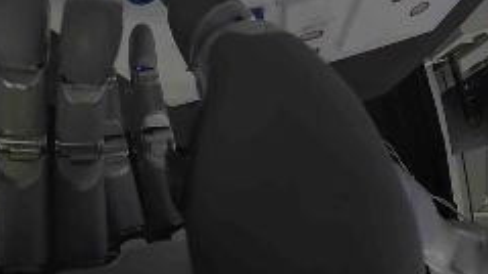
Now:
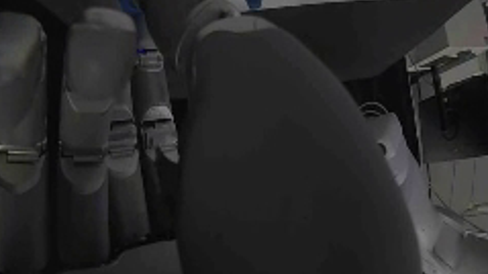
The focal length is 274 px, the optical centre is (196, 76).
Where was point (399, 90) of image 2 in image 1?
[419, 90]
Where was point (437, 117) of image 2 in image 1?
[460, 107]
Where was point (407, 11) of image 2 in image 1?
[398, 49]
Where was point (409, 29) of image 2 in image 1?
[405, 59]
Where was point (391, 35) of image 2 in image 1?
[388, 67]
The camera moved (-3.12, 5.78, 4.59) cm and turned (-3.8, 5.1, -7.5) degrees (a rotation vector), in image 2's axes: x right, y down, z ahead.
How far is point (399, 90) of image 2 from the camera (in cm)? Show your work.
Same point in image 1: (419, 90)
Lens distortion: too large to triangulate
Estimated depth ≈ 123.9 cm
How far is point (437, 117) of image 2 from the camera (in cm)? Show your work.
Same point in image 1: (460, 107)
Lens distortion: too large to triangulate
Estimated depth ≈ 121.2 cm
